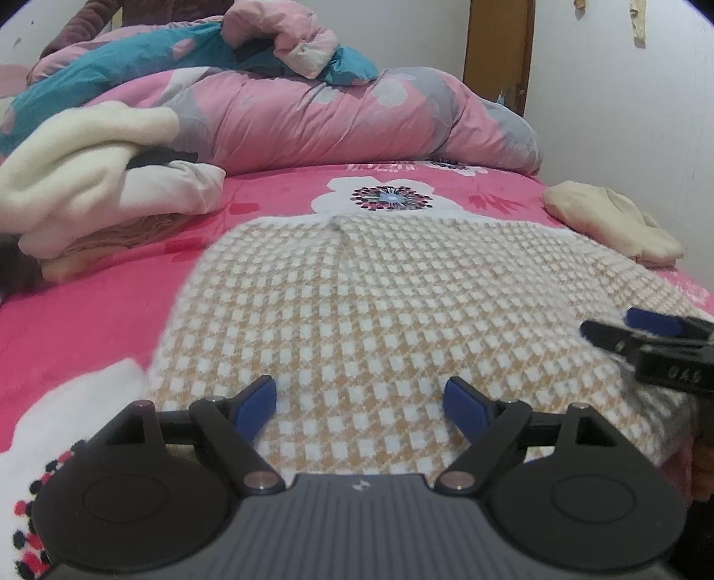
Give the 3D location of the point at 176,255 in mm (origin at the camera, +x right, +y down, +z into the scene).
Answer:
(-206, -54, 334)

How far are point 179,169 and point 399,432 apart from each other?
1.388ft

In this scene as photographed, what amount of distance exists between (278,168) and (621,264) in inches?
24.23

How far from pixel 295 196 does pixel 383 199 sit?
0.14 metres

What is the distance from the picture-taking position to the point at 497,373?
161 millimetres

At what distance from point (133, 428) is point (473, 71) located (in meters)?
3.06

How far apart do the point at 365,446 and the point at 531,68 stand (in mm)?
2456

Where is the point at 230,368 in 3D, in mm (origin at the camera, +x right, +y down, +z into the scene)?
(-63, 32, 155)

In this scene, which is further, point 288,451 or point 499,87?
point 499,87

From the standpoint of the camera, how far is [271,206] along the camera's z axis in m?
0.47

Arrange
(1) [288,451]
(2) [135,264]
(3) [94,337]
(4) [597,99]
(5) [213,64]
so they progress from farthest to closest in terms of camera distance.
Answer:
(4) [597,99] → (5) [213,64] → (2) [135,264] → (3) [94,337] → (1) [288,451]

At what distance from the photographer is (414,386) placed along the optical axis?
154 millimetres

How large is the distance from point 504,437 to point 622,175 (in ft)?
5.82

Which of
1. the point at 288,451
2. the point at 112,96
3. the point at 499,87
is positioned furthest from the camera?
the point at 499,87

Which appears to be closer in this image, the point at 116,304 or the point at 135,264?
the point at 116,304

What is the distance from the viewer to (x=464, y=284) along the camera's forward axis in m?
0.22

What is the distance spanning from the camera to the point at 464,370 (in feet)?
0.53

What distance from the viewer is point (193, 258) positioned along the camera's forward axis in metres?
0.33

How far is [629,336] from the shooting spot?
15.8 centimetres

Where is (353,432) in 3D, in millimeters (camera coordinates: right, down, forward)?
(-2, 56, 137)

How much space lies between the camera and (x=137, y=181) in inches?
12.44

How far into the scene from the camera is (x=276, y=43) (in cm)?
53.8

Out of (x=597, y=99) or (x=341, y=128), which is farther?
(x=597, y=99)
